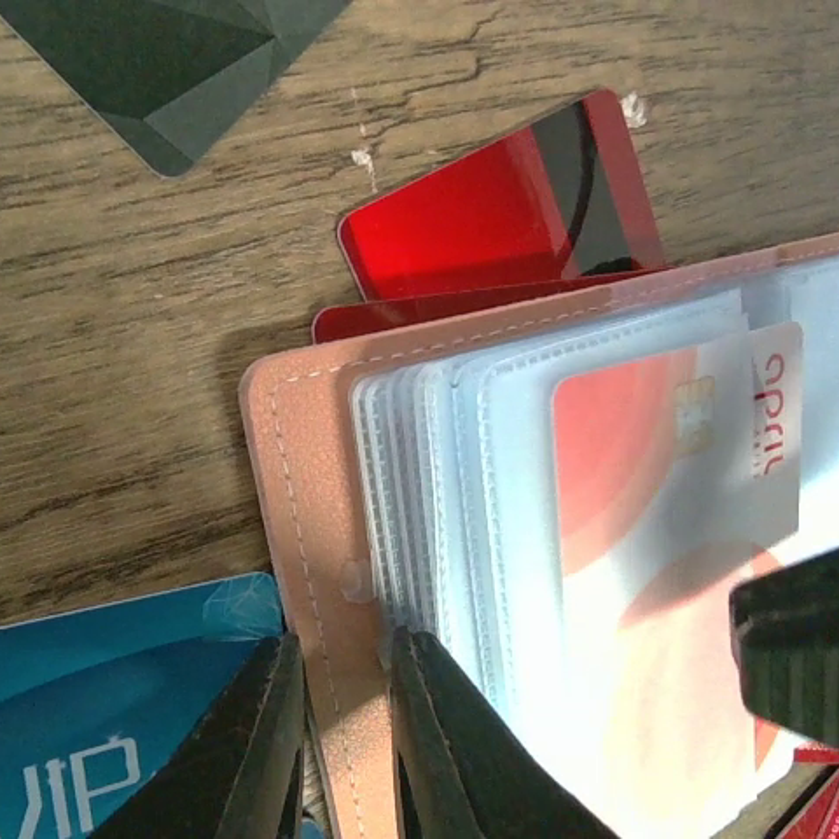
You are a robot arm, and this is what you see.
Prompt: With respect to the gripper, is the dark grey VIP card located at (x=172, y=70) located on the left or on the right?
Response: left

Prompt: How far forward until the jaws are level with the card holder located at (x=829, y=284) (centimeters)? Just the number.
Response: 4.2

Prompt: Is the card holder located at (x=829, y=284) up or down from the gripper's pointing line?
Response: up

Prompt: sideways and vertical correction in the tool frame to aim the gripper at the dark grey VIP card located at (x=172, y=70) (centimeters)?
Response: left: 2.1 / up: 7.6

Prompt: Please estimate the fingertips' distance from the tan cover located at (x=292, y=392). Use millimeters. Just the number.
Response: 40

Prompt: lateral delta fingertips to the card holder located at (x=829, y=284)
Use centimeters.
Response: right: 8.1

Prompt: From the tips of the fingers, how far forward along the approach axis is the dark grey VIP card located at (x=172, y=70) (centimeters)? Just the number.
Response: 2.1

